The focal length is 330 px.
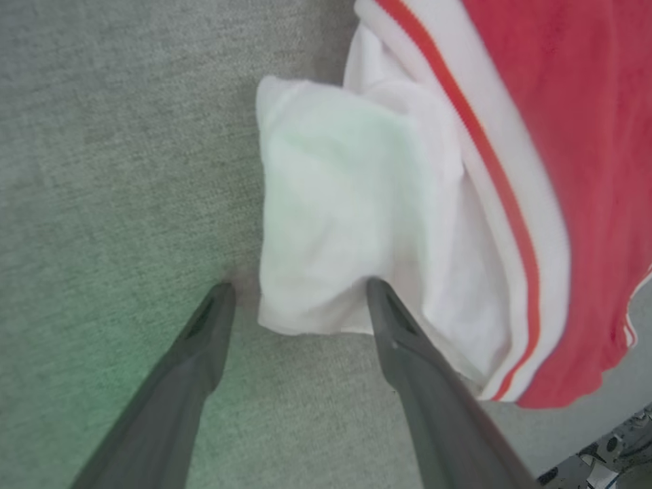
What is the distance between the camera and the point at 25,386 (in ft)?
0.339

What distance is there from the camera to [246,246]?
117 mm

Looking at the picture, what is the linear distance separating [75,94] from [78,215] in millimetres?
39

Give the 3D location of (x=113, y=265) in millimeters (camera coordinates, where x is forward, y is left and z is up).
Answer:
(106, 70, -7)

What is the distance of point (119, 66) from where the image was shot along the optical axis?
10.0 centimetres

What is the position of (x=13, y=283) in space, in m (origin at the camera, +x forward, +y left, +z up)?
(0.098, 0.100, -0.013)

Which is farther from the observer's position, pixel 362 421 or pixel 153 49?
pixel 362 421

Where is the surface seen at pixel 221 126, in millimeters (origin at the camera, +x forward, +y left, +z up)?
(110, 36, 40)

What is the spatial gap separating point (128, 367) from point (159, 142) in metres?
0.078

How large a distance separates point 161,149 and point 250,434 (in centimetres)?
11.1

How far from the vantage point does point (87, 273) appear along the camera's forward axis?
0.341 ft

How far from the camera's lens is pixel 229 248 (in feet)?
0.378

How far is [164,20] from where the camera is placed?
10.2 cm

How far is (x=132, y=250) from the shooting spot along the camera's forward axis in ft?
0.350

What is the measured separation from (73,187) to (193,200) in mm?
37

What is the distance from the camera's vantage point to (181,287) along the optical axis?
112mm

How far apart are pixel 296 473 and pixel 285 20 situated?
0.176 metres

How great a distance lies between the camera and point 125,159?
10.3 centimetres

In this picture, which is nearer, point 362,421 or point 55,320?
point 55,320

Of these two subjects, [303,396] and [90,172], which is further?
[303,396]
